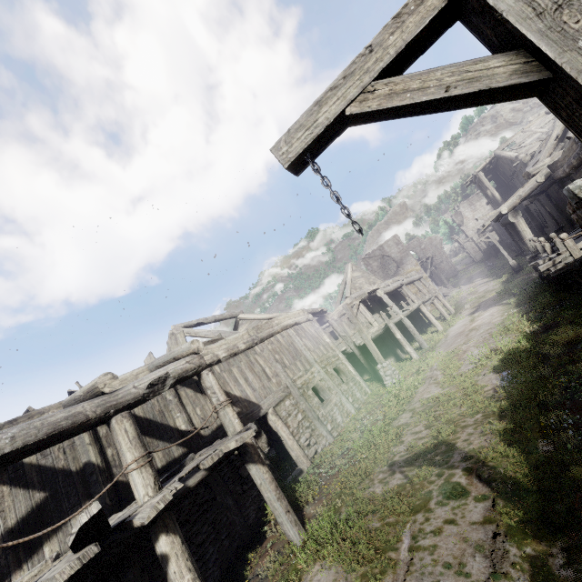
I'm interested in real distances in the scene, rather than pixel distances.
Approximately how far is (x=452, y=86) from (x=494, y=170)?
39.9 meters

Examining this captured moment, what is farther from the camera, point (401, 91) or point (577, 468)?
point (577, 468)

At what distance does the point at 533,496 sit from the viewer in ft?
13.2

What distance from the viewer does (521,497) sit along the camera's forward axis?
4.07 m

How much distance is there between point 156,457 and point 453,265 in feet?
206

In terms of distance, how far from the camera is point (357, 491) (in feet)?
21.7

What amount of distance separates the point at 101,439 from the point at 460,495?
26.0 feet

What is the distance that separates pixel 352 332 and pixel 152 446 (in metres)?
17.5

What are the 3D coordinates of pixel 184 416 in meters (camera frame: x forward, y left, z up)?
(8.77, 3.22, -3.79)

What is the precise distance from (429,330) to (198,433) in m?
23.1

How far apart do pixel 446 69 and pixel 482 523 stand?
5.45m

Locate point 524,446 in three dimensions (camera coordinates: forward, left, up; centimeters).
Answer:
(502, -402, -269)

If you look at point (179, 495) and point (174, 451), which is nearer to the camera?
point (179, 495)

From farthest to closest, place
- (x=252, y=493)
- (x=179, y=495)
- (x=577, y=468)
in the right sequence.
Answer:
1. (x=252, y=493)
2. (x=179, y=495)
3. (x=577, y=468)

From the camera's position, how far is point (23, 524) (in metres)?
5.68

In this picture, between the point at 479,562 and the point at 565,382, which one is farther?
the point at 565,382

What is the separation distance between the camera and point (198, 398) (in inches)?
376

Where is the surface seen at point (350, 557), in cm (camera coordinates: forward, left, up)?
(489, -100, -448)

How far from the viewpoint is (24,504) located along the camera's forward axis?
5.85 m

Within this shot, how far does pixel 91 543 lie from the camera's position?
14.7ft

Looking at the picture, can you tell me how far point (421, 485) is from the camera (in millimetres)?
5723

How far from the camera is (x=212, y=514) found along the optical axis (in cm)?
776

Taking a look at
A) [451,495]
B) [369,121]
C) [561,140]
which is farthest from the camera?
[561,140]
